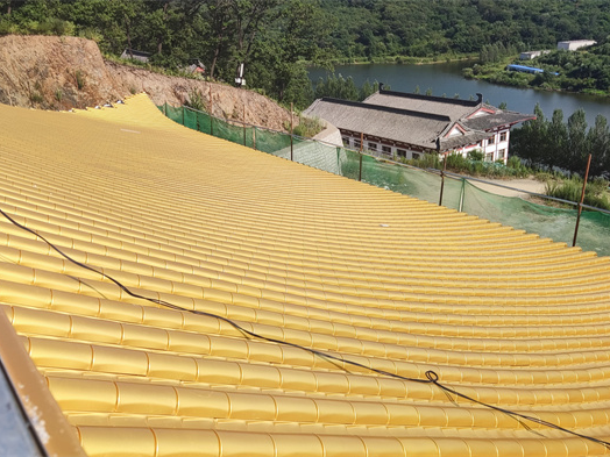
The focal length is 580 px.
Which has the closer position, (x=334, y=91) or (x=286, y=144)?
(x=286, y=144)

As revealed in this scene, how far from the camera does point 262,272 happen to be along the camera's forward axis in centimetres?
523

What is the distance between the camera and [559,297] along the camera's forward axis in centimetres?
690

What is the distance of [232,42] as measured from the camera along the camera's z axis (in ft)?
109

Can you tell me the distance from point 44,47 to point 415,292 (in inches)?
745

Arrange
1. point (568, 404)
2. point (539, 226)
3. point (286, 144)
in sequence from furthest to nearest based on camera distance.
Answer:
1. point (286, 144)
2. point (539, 226)
3. point (568, 404)

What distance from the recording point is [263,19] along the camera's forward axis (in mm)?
31681

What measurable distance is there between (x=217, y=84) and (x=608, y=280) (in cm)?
2092

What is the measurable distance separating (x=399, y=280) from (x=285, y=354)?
294 centimetres

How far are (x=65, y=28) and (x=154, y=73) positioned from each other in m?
4.07

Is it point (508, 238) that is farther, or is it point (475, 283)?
point (508, 238)

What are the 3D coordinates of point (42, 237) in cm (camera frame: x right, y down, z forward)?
(-180, 6, 389)

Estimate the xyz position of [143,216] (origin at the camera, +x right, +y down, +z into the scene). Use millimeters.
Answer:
(-1630, -118, 5756)

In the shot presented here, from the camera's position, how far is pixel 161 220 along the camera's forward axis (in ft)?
19.2

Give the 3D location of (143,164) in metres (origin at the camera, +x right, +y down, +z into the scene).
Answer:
(-2.59, -1.03, 9.16)

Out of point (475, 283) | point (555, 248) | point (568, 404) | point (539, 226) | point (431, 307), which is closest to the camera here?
point (568, 404)

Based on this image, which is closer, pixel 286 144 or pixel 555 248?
pixel 555 248

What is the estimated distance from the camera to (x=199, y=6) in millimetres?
33392

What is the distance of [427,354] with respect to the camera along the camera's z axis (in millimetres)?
4545

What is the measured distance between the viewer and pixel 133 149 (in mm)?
10584

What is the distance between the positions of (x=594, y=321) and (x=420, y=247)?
241 cm

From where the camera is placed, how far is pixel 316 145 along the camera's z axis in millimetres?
17170

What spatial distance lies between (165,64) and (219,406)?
28824 mm
